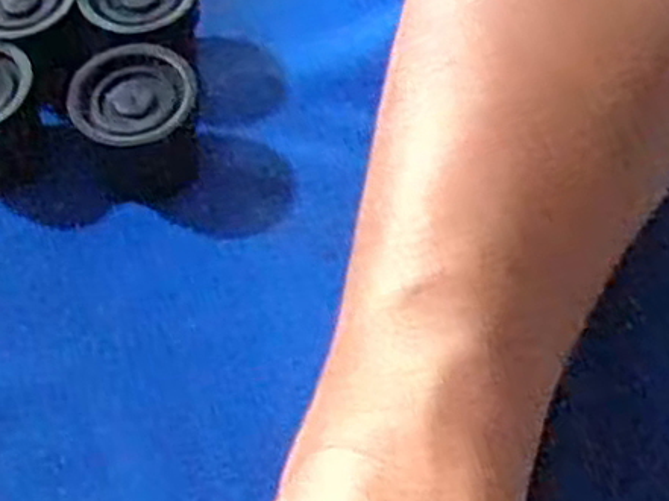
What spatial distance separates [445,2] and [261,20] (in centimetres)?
9.2

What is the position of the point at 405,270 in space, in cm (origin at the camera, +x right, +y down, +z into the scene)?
(1.4, 0.4, 21.3)

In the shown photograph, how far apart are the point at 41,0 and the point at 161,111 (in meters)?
0.056

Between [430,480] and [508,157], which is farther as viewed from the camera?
[508,157]

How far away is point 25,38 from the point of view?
0.955 ft

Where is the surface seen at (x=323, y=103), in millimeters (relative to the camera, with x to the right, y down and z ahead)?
(-3, -45, 317)

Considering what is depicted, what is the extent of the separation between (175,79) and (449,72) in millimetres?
83

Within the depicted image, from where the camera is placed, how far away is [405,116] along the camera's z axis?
0.245 m

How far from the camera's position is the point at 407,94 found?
249 millimetres

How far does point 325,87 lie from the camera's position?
12.63 inches

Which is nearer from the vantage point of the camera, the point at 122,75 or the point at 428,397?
the point at 428,397

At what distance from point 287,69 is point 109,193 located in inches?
2.72

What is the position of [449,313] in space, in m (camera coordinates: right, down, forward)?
(0.022, 0.012, 0.206)

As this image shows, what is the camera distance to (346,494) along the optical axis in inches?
7.28

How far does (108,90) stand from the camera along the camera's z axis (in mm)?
283

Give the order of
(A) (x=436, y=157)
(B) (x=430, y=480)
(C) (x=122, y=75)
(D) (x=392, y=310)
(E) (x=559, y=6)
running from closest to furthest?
(B) (x=430, y=480) < (D) (x=392, y=310) < (A) (x=436, y=157) < (E) (x=559, y=6) < (C) (x=122, y=75)

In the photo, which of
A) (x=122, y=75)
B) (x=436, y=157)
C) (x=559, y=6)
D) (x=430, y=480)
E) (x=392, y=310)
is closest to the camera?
(x=430, y=480)

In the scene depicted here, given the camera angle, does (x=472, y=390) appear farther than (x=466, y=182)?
No

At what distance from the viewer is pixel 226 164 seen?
1.002 feet

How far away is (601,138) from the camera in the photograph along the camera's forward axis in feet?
0.816

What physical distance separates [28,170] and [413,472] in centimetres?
16.7

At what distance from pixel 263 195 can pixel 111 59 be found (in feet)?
0.190

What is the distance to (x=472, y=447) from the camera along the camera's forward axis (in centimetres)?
19.2
